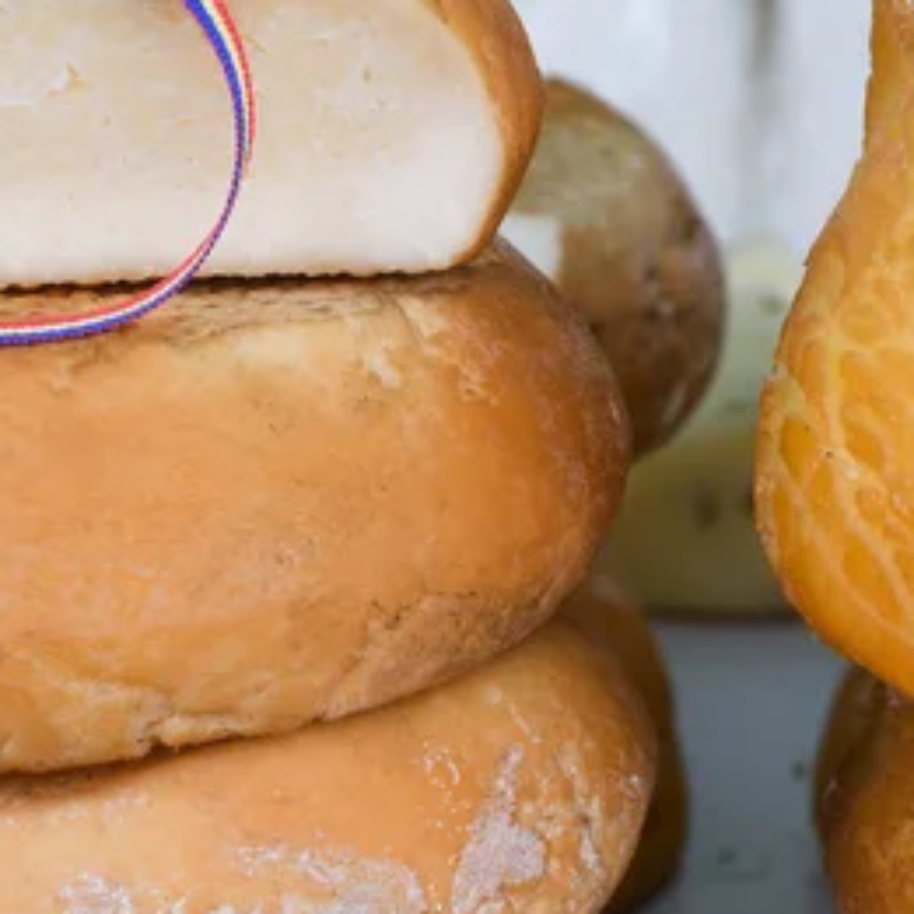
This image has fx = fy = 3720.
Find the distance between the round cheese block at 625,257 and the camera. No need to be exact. about 34 in
